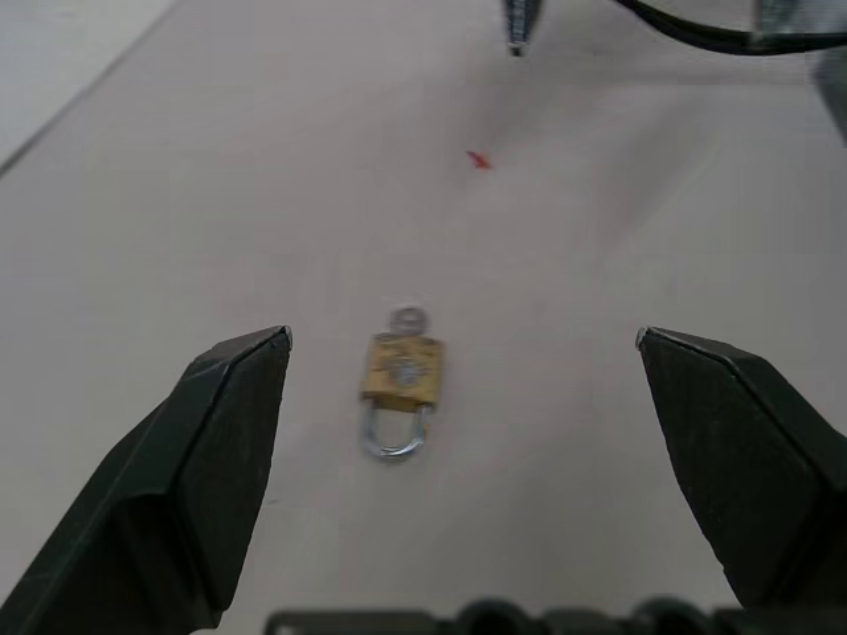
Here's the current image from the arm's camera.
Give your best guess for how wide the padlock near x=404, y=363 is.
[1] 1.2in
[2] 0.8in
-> 2
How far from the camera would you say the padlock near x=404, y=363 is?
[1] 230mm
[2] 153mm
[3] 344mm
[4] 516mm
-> 2
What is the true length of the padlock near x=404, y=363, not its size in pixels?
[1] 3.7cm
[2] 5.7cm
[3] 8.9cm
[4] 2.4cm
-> 1
